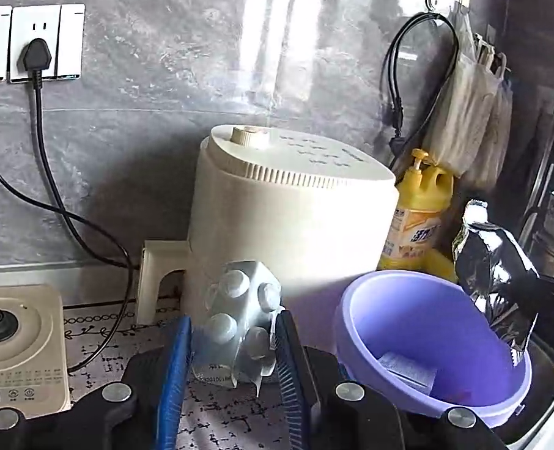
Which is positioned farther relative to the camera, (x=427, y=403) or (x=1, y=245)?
(x=1, y=245)

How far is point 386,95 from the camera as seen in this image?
2.002 feet

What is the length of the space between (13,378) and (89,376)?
0.092m

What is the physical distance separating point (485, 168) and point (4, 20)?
2.788ft

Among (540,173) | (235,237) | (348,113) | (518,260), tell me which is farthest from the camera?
(540,173)

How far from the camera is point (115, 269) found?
1.603 ft

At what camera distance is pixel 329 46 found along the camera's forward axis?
0.517m

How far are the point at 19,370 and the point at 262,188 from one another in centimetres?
31.5

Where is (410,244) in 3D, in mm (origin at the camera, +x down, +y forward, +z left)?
(37, 694, -259)

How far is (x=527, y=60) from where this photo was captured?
0.664 meters

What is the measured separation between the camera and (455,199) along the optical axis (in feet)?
2.512

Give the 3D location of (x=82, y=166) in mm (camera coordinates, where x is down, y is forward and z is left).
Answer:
(-74, 420, 240)

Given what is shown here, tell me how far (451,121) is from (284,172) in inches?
18.58

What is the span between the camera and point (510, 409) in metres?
0.223

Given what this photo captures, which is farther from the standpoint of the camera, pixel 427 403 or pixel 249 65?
pixel 249 65

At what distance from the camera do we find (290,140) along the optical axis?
436 mm

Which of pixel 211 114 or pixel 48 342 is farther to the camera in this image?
pixel 211 114

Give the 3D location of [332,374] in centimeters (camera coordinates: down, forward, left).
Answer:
(3.7, 8.8, -1.5)

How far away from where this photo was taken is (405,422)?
7.1cm

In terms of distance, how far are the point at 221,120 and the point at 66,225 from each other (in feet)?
0.825

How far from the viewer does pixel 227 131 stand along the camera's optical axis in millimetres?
419

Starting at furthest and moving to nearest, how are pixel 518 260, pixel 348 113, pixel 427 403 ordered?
pixel 348 113
pixel 427 403
pixel 518 260

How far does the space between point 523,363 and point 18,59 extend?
59.9cm
